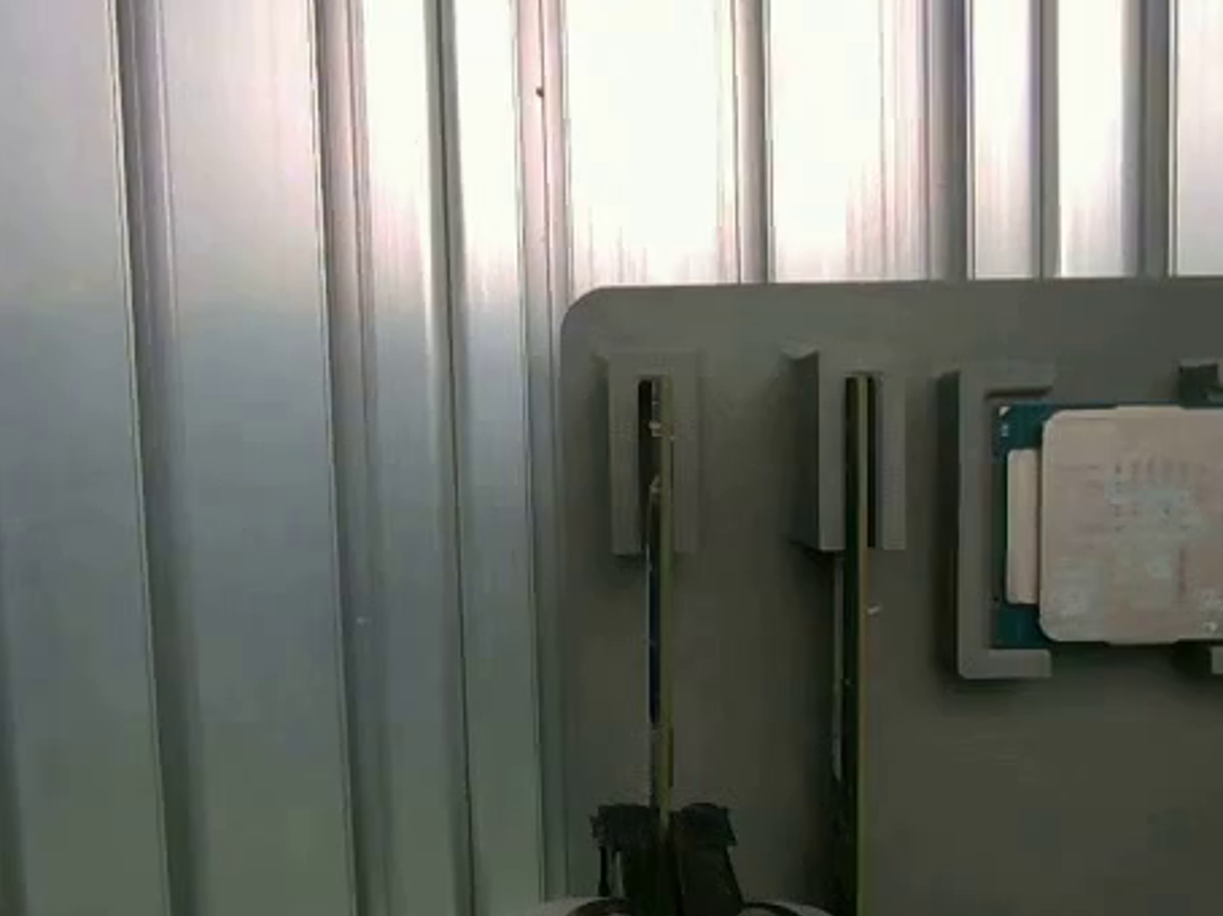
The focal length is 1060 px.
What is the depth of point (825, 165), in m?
0.210
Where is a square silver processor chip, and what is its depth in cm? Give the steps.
Location: (1146, 494)
Opposite edges: (1150, 408), (1150, 642)
Apparent size = 642 − 408 = 234 px
Real size ≈ 4.3 cm
Depth = focal length × real size / apparent size = 1060 × 4.3 / 234 = 19.5 cm
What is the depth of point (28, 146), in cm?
21.2
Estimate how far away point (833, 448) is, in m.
0.185
